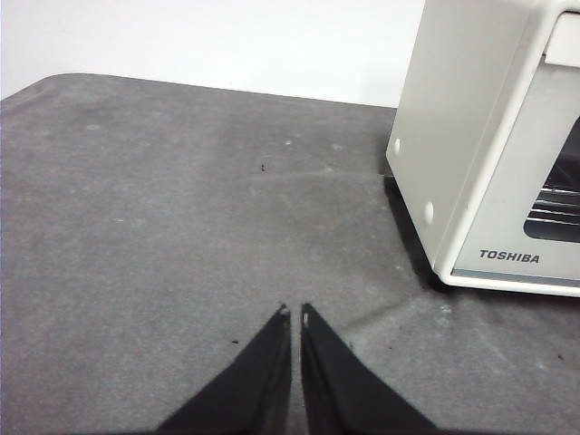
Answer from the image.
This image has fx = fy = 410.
1. Guess how far point (321, 400) is from the lens. Measure in centimeters. Don't use digits.
eight centimetres
2. Guess how far point (346, 98) is from the lens. Measure in centimeters. Don't use digits.
seventy centimetres
3. Guess how far point (99, 403) is from the lens. Measure in centimeters. Don't use digits.
twenty-two centimetres
4. Guess how far point (165, 410) is from the lens. Measure in centimeters. Don't use digits.
twenty-two centimetres
5. Guess how far point (445, 178) is from the lens. Measure in centimeters. Don't use digits.
twenty-eight centimetres
